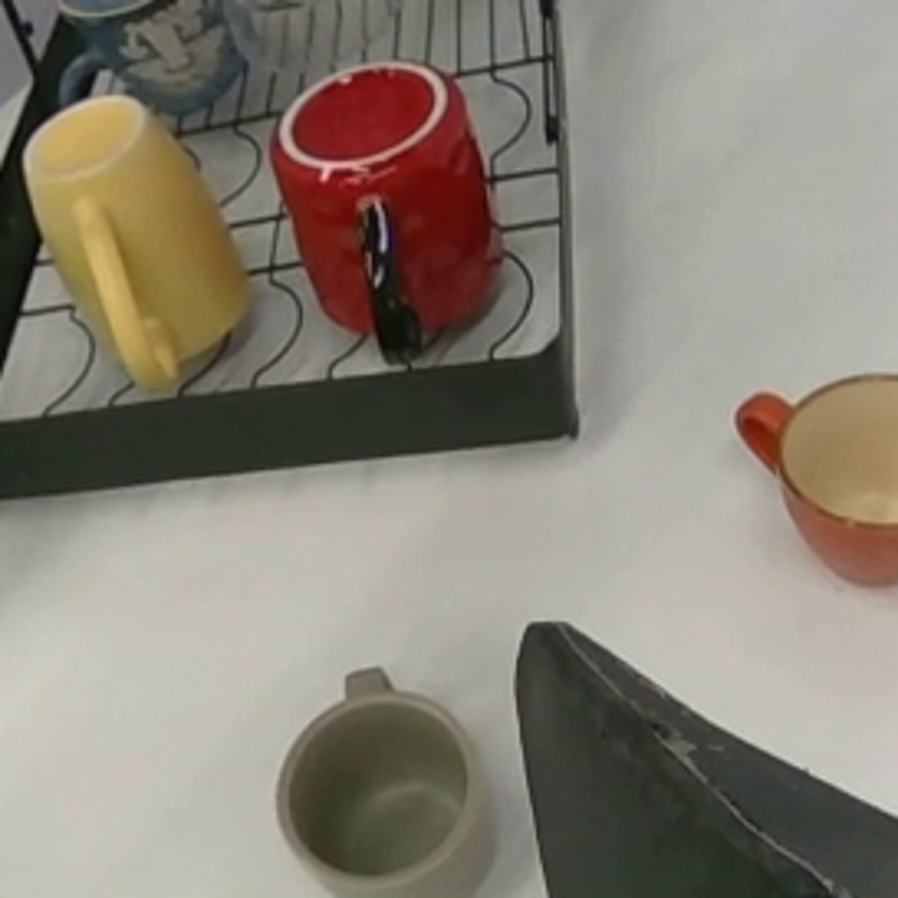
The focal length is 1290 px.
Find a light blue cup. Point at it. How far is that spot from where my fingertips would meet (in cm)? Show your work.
Where the fingertips would meet: pixel (237, 650), depth ≈ 14.9 cm
Light blue cup: pixel (143, 1), depth ≈ 64.6 cm
Ahead = object depth − fingertip depth = 64.6 − 14.9 = 49.7 cm
Right of the fingertips ≈ -6.0 cm
Down from the fingertips ≈ -25.8 cm
Straight-line distance = √(ahead² + right² + down²) = √(49.7² + (-6.0)² + (-25.8)²) = 56.3 cm
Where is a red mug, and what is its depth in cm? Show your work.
Pixel: (383, 175)
Edges: (350, 70), (431, 337)
Size in the image = √((431 − 350)² + (337 − 70)²) = 279 px
Physical size ≈ 11.7 cm
Distance from the camera = focal length × physical size ÷ size in the image = 1290 × 11.7 ÷ 279 = 54.1 cm
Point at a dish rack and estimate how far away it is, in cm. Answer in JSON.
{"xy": [41, 383], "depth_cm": 63.5}
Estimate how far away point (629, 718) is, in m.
0.11
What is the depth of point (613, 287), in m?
0.58
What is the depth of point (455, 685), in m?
0.48
